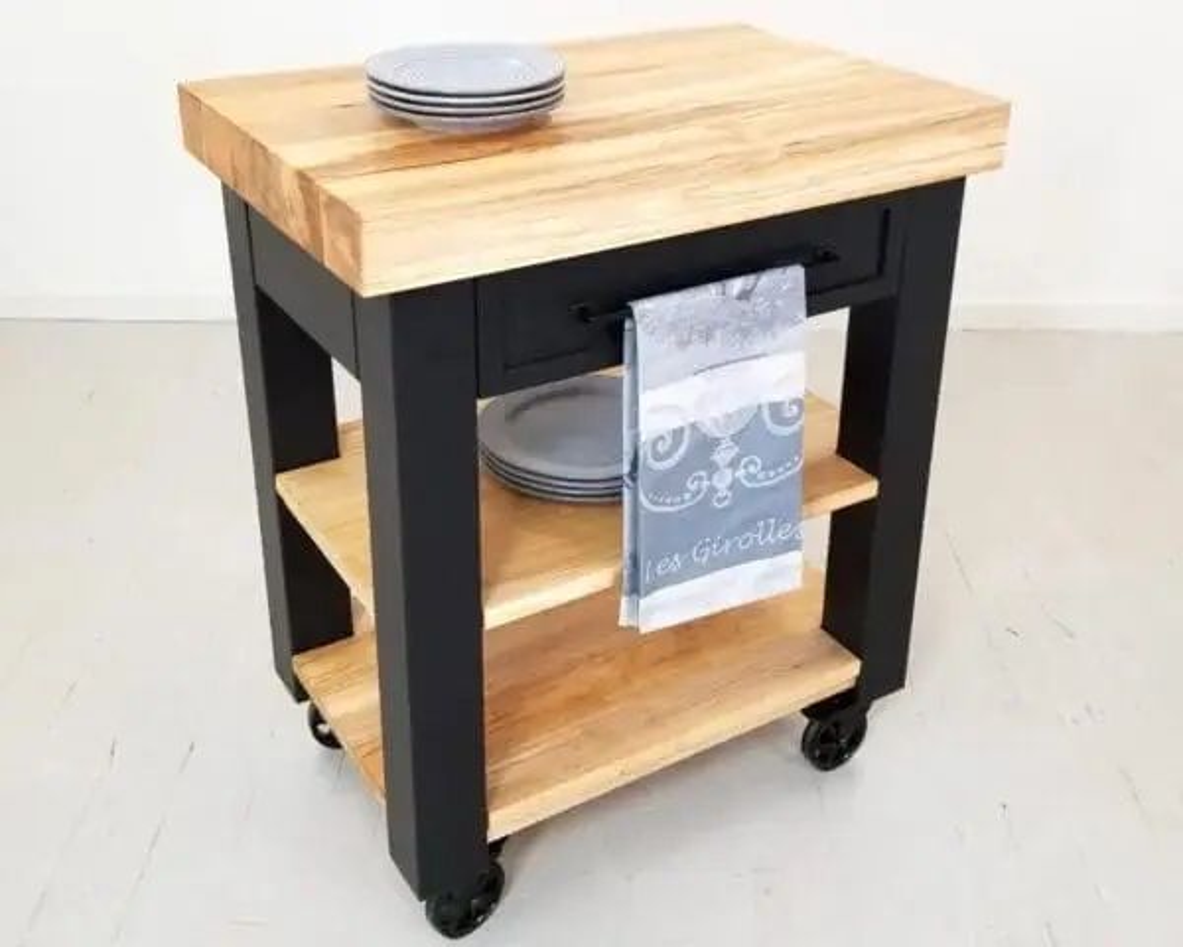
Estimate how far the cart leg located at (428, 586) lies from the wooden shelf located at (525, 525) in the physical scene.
23 centimeters.
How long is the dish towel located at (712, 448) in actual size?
35 centimeters.
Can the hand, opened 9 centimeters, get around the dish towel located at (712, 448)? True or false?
False.
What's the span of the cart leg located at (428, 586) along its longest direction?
61 centimeters.
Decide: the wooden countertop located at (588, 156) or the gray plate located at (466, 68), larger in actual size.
The wooden countertop.
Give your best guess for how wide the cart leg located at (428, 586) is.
10 centimeters.
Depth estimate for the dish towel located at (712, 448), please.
226 centimeters.
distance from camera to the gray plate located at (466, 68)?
226 centimeters.
